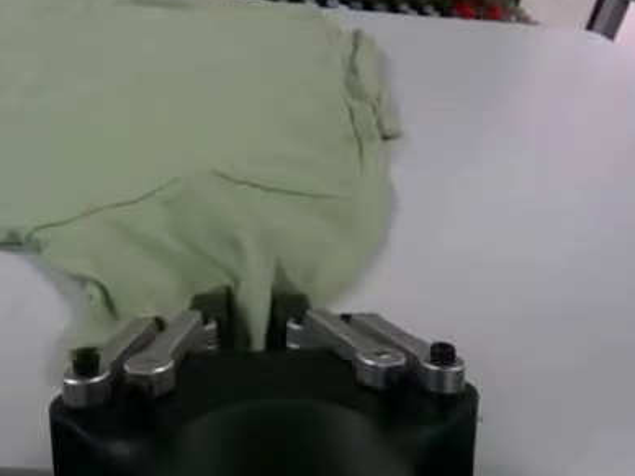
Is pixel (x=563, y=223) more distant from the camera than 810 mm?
no
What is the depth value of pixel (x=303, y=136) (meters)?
approx. 0.360 m
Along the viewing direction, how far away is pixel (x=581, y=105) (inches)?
approx. 18.8 in
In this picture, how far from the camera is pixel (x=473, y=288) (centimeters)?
approx. 26.7 cm
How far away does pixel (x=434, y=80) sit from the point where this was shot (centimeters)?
approx. 48.4 cm
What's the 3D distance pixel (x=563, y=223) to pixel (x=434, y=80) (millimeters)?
approx. 208 mm
